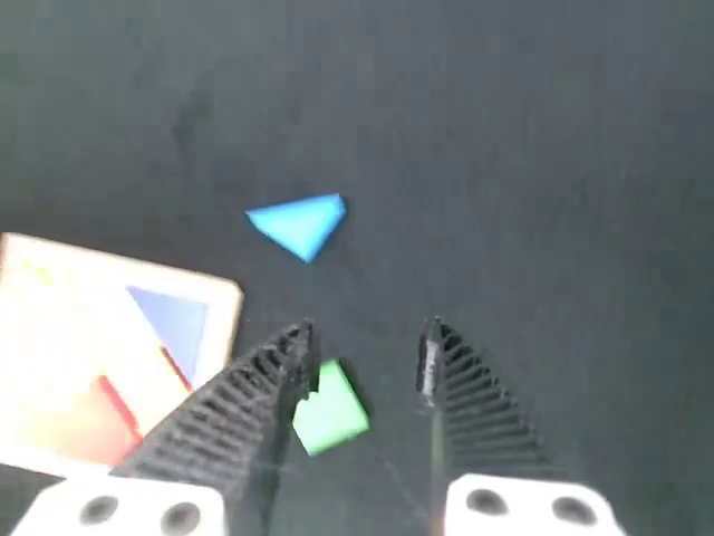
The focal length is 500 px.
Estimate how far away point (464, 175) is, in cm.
25.7
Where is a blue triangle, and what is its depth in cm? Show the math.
Pixel: (299, 221)
Edge pixels: (294, 202), (306, 263)
Size in the image = sqrt((306 - 294)^2 + (263 - 202)^2) = 62 px
Actual size ≈ 3.2 cm
Depth = focal length * actual size / size in the image = 500 * 3.2 / 62 = 25.8 cm
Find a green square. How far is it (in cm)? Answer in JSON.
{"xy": [331, 414], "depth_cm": 26.1}
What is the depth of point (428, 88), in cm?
25.4
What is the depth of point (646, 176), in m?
0.26
